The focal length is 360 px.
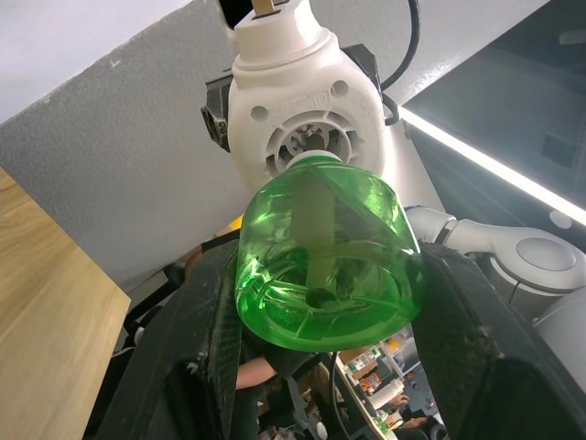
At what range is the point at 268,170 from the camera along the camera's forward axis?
126 mm

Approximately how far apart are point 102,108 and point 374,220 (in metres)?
0.651

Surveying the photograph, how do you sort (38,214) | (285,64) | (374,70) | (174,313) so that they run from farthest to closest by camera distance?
(38,214), (374,70), (285,64), (174,313)

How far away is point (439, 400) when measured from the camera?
75mm

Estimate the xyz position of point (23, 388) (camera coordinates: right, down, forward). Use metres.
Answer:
(-0.209, 0.131, 0.284)

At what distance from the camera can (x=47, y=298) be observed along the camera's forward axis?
14.37 inches

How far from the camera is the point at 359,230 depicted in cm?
7.5

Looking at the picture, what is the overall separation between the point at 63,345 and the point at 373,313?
0.373m

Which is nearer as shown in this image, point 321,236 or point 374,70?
point 321,236

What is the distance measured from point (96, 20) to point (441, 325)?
1.976 feet

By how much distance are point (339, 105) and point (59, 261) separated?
1.395 feet

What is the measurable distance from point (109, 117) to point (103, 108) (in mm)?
20

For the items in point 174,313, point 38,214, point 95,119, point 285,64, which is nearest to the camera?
point 174,313

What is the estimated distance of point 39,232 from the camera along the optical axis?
42.1 centimetres

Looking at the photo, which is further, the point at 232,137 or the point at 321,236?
the point at 232,137

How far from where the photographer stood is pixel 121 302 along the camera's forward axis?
508 millimetres

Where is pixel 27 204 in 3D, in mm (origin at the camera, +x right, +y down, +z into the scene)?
(-315, -19, 433)

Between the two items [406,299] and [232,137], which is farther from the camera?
[232,137]

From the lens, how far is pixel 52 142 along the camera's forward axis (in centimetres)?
60.4

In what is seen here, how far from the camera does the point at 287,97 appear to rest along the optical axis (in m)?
0.110

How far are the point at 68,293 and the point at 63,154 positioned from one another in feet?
1.098

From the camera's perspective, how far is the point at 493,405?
6.2 centimetres

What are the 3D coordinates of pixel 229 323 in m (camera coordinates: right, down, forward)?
(-0.012, 0.021, 0.074)
